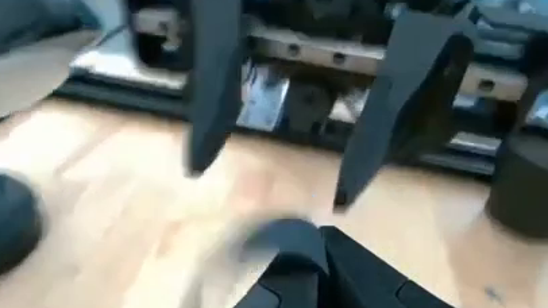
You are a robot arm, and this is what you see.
- Can you tell if point 258,206 is more than 8 inches away from the camera?
= Yes
- Quick one: depth of point 178,274? Measure in inches. Leave out the unit.
= 14.7
- Which of the two, point 532,280 or point 261,60, is further from the camera?
= point 532,280
- Point 425,287: how much farther than point 7,26? Measure in inches. Leave out the unit.
= 7.6
- how far is point 258,206 from point 304,141 in real life
Measure in inches. Leave out the unit.
= 5.7
- Range to point 304,141? Measure in inches. Leave out the unit.
= 22.8
- How far is point 178,274 away from point 261,60? Measure in inches. Leave out the unit.
= 9.5
